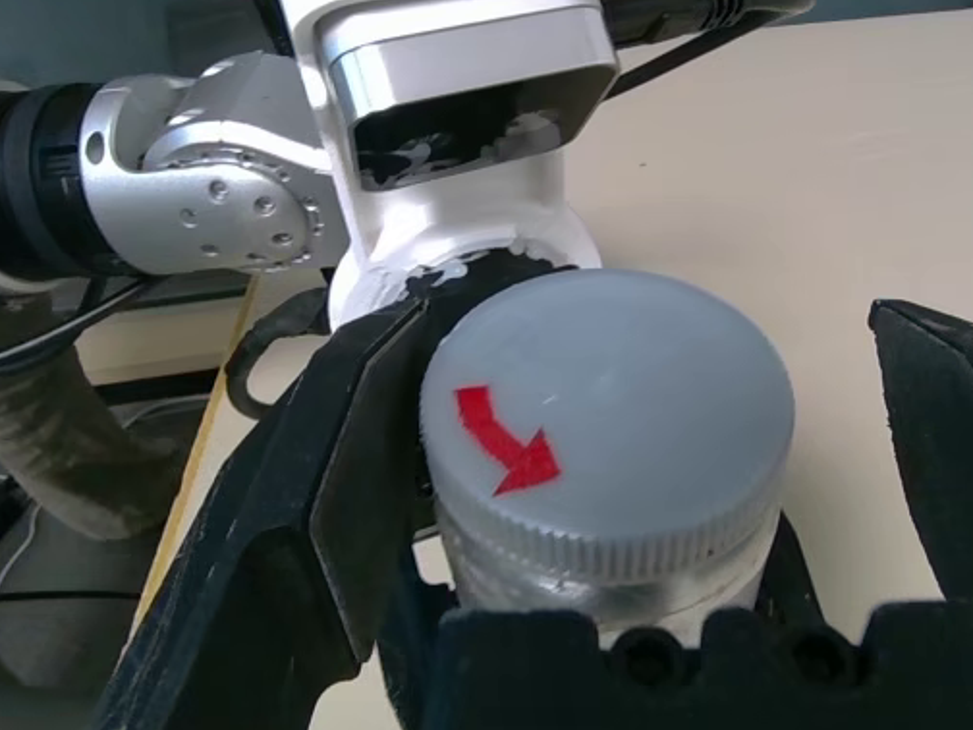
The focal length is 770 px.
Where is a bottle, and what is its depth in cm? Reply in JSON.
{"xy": [560, 535], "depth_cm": 8.8}
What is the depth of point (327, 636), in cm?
8.2
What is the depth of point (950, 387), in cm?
9.8
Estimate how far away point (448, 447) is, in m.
0.096
